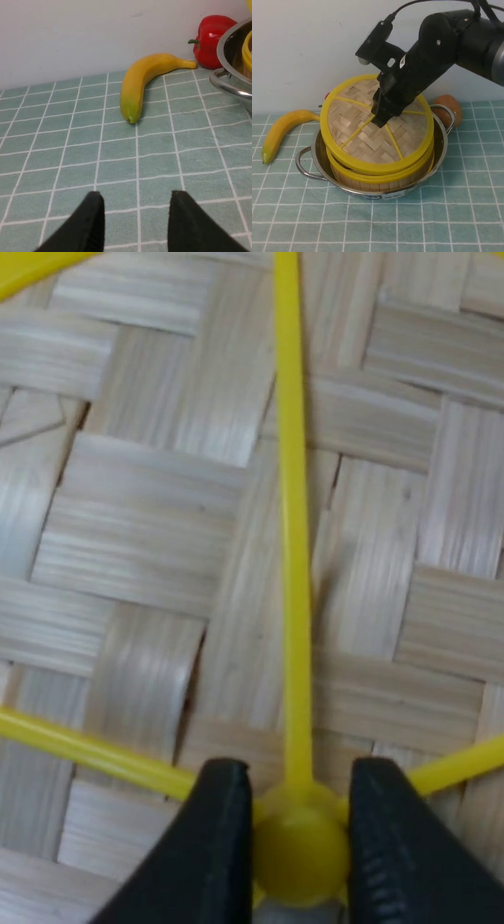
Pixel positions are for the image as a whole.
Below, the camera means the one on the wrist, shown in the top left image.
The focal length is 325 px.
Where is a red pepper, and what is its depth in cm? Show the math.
Position in the image: (212, 34)
Edge pixels: (201, 65), (218, 15)
Apparent size = sqrt((218 - 201)^2 + (65 - 15)^2) = 53 px
True size: about 7.8 cm
Distance = focal length * true size / apparent size = 325 * 7.8 / 53 = 47.8 cm
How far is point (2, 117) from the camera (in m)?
0.49
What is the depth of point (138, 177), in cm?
34.7
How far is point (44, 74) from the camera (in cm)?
55.3
